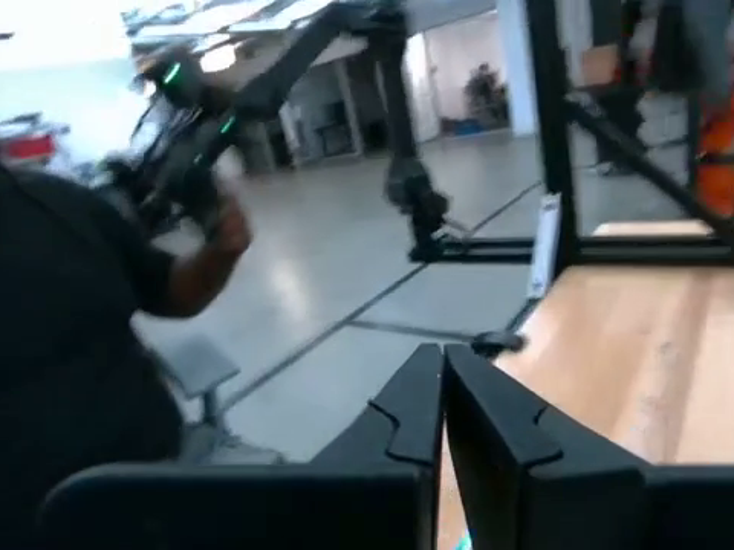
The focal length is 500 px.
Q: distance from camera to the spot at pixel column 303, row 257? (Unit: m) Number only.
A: 4.19
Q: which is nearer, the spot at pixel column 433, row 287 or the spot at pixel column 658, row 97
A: spot at pixel column 658, row 97
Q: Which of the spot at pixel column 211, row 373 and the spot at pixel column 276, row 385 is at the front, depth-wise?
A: spot at pixel column 211, row 373
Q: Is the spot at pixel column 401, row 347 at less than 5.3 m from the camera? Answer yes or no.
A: yes
